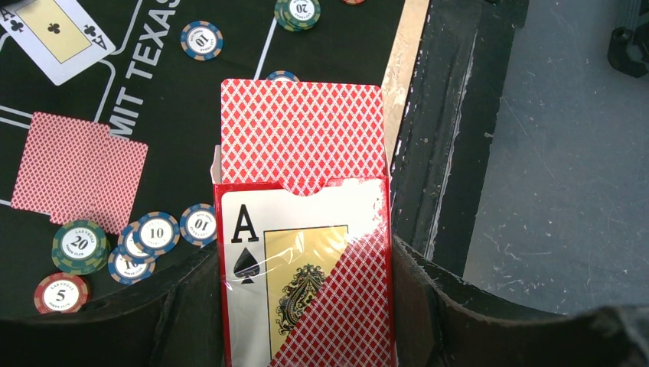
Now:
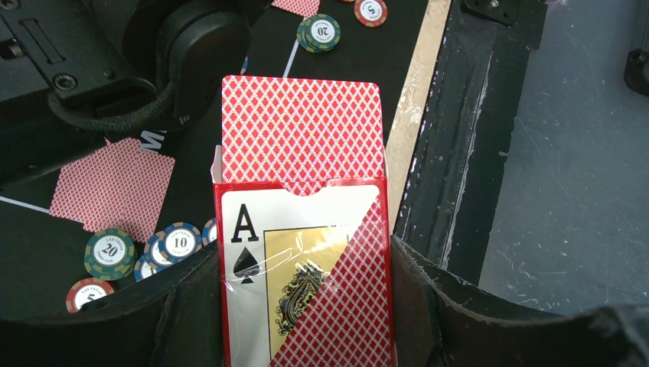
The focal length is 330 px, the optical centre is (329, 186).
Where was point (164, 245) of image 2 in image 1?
[139, 236]
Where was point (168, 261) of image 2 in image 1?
[144, 253]
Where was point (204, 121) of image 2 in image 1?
[180, 104]
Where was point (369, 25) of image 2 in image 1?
[350, 2]
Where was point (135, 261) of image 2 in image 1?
[108, 253]
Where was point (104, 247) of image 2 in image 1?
[73, 240]
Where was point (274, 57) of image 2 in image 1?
[251, 36]
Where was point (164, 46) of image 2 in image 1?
moved
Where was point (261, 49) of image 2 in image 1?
[236, 27]
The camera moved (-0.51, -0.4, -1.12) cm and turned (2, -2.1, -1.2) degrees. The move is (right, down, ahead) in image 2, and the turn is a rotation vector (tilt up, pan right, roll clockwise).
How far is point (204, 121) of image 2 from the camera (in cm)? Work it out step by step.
Same point in image 1: (180, 104)
Lens distortion: small
Corrected for the turn = (180, 104) rotated by (-2, 2.1, 1.2) degrees = (197, 114)
Disparity in x = 197 − 204 = -7 px, too small to triangulate
Depth by eye ≈ 33.7 cm
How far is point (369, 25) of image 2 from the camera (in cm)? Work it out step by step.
Same point in image 1: (350, 2)
Lens distortion: small
Corrected for the turn = (350, 2) rotated by (-2, 2.1, 1.2) degrees = (365, 17)
Disparity in y = 17 − 25 = -8 px, too small to triangulate
Depth by eye ≈ 37.7 cm
